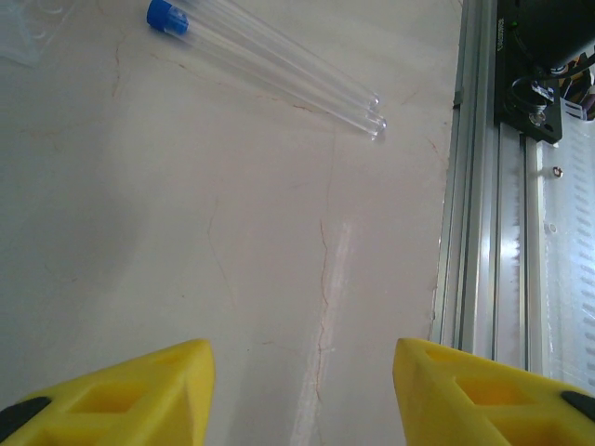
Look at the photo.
Where along the depth axis is the surface at <175, 361>, counting from the camera? In centimeters, please. Leave out the unit.
=> 7.9
Measure the surface at <243, 325> to the surface at <38, 57>, straight line. In centimeters, please. Leave out the unit.
=> 17.2
How far from the camera would you say the surface at <243, 325> is? In centimeters, please. Leave out the unit.
=> 18.1
From the surface at <578, 312>, how far is the surface at <175, 361>? In centimeters, please. Leave out the unit.
=> 30.8
i need the depth for the surface at <261, 236>
In centimeters, please. Leave out the unit.
=> 19.9
Compute the depth of the surface at <38, 57> in camera coordinates. In centimeters, please. Leave out the unit.
=> 18.5
Next, the distance between the surface at <523, 293> and the surface at <439, 33>. In centimeters, please. Leave out the unit.
=> 22.7
Compare the depth of the surface at <523, 293> and the surface at <439, 33>. Which is farther?
=> surface at <439, 33>
